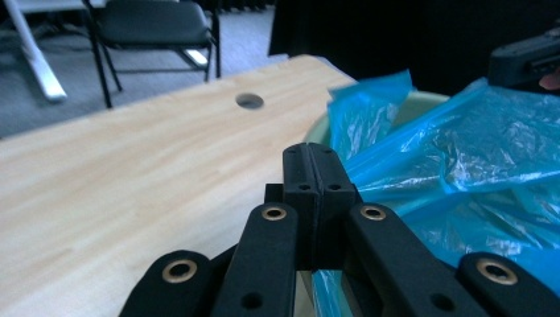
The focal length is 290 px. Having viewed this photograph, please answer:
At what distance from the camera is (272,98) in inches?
20.74

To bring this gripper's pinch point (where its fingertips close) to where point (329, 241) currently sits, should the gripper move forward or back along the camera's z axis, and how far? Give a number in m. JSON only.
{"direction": "back", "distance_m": 0.031}

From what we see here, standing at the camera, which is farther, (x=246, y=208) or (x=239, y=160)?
(x=239, y=160)

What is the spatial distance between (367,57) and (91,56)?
150.8cm

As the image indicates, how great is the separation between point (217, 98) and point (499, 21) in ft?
3.514

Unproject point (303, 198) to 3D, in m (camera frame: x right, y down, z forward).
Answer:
(0.006, 0.011, 0.081)

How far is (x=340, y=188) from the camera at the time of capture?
8.3 cm

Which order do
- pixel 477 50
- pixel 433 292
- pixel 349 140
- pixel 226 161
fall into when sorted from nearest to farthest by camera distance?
pixel 433 292 < pixel 349 140 < pixel 226 161 < pixel 477 50

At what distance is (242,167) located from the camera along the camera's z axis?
0.394 m

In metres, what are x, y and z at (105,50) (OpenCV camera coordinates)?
(-0.699, -0.431, 1.136)

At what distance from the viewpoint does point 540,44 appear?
19.1cm

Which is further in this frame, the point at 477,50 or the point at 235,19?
the point at 235,19

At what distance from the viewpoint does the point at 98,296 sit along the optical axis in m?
0.256

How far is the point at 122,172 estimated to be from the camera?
1.162ft

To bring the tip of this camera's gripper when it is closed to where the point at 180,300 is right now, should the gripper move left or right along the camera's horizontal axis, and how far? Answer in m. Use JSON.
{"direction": "left", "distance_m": 0.027}

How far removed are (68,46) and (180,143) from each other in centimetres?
173.6

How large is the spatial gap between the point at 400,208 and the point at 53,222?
0.336 meters

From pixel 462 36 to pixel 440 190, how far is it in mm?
1226

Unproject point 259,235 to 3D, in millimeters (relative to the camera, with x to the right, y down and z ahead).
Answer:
(-5, 17, 65)

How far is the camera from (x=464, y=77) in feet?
3.700

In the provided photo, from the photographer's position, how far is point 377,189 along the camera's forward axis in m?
0.146

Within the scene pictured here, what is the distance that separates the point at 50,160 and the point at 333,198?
39.9cm

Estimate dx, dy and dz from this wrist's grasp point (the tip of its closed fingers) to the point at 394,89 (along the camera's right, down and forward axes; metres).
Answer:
(0.073, -0.058, 0.093)

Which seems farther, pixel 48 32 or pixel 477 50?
pixel 48 32

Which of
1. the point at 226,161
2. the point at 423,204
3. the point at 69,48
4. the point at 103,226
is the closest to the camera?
the point at 423,204

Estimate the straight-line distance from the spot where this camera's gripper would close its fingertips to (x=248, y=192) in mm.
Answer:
260

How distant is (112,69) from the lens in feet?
4.132
